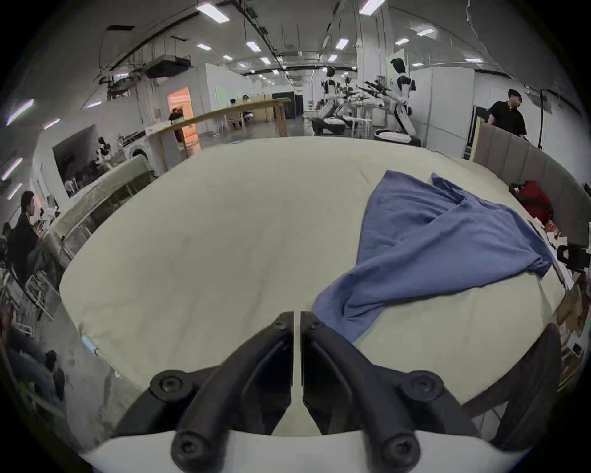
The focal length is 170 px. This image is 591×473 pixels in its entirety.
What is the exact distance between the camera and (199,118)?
1.378m

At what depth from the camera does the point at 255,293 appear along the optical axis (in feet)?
0.605

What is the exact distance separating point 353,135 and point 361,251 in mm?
3743

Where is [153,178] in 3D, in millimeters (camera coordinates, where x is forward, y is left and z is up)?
(1315, 1430, 592)

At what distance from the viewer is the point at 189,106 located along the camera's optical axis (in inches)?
184.11

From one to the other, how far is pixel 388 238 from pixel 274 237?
16.7 centimetres

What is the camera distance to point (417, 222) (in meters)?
0.256

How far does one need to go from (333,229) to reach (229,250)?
15.6cm

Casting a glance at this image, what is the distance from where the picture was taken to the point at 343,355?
0.067 metres

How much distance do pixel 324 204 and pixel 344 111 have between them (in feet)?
16.085

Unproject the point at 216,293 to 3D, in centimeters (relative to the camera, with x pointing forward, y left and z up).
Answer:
(18.4, 9.3, -6.6)

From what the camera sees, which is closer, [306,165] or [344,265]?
[344,265]

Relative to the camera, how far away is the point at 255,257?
22.7cm

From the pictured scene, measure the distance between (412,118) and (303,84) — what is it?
5.144 meters

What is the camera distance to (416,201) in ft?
1.005

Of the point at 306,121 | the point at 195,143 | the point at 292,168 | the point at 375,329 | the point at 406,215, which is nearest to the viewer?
the point at 375,329

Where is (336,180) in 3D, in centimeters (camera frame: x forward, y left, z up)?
(40.1, -9.8, 13.6)

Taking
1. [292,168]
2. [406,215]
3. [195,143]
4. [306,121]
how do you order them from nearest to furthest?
[406,215], [292,168], [306,121], [195,143]

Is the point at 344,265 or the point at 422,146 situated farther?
the point at 422,146

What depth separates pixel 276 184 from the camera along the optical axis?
401mm

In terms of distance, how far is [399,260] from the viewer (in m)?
0.185

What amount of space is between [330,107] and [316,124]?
49.0cm

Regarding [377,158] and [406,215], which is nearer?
[406,215]
